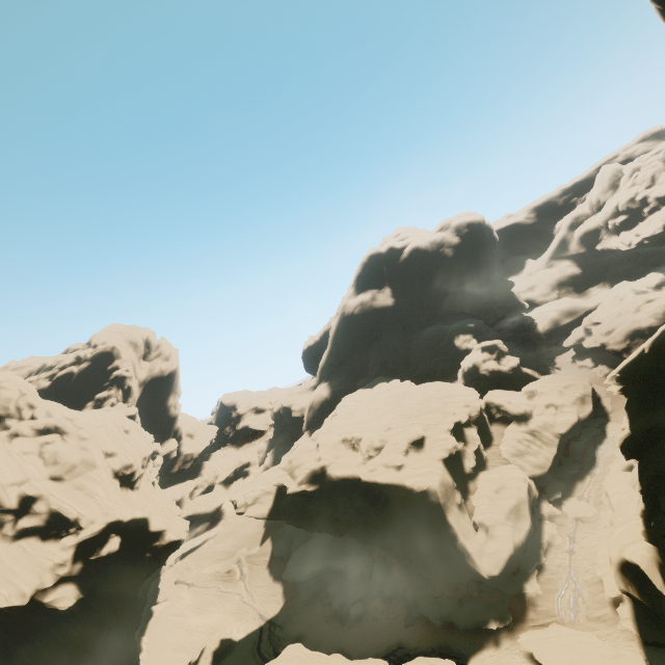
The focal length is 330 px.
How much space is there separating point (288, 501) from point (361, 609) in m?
14.1

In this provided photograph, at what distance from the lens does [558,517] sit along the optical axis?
32812 mm

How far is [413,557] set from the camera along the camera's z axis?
32062 mm

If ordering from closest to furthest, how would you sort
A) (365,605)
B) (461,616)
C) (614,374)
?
(614,374) → (461,616) → (365,605)

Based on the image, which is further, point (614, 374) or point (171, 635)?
point (171, 635)

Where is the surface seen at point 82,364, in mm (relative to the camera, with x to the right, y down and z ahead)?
(-46785, 5933, 62250)

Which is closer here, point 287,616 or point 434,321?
point 287,616

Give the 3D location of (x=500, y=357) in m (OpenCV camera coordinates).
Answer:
(26.59, 4.03, 52.69)

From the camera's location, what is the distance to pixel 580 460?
37.2 meters

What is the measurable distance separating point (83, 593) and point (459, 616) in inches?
1385

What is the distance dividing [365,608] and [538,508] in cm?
2201

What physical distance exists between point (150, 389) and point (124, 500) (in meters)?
34.9

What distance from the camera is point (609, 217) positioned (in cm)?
6881

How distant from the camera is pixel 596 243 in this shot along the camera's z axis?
73.6 m

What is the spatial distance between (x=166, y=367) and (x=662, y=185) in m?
103

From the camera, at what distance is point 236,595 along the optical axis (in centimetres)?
5284

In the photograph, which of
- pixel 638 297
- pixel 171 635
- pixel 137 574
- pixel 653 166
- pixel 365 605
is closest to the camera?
pixel 137 574

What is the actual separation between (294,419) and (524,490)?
5455 centimetres

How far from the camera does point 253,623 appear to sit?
47125mm

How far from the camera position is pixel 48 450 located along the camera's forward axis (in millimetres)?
41906

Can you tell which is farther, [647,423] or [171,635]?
[171,635]

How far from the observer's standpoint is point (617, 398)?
43000 mm

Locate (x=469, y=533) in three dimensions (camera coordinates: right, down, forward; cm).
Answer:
(1292, 1901, 3144)
